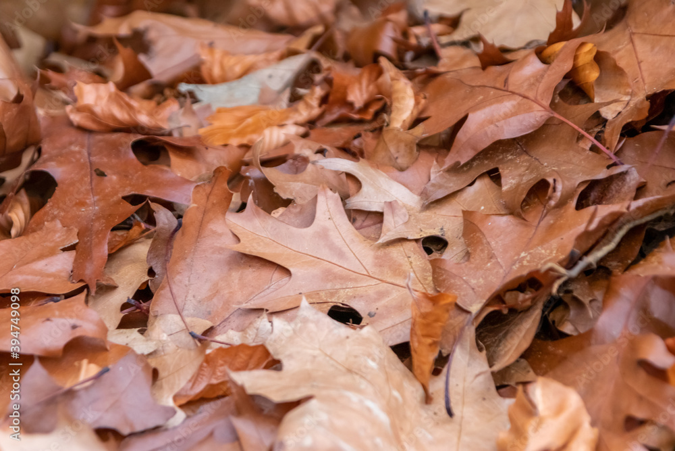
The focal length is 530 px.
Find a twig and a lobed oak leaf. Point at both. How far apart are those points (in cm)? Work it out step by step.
Twig: at (432, 34), depth ≈ 34.2 cm
Lobed oak leaf: at (181, 40), depth ≈ 37.0 cm
Gap across the image ≈ 17.2 cm
Depth gap = 37.0 - 34.2 = 2.8 cm
Total distance = sqrt(gap across the image^2 + depth gap^2) = sqrt(17.2^2 + 2.8^2) = 17.4 cm
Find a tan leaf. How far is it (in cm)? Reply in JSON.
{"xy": [333, 266], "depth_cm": 22.6}
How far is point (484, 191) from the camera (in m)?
0.24
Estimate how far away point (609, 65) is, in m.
0.25
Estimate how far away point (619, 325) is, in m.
0.18
